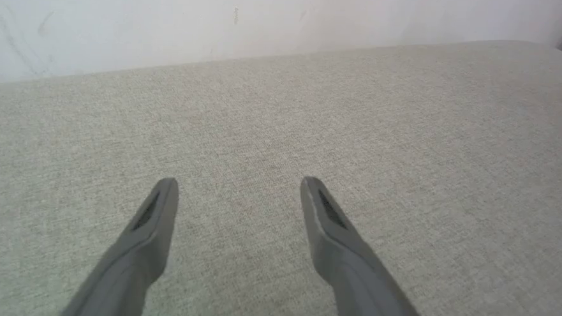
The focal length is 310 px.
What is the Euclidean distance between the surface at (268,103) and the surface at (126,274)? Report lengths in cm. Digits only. 17.0
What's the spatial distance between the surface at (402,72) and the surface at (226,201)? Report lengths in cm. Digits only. 22.7
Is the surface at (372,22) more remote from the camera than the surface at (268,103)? yes
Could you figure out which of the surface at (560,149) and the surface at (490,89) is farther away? surface at (490,89)
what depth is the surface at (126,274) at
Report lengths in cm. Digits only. 6.6
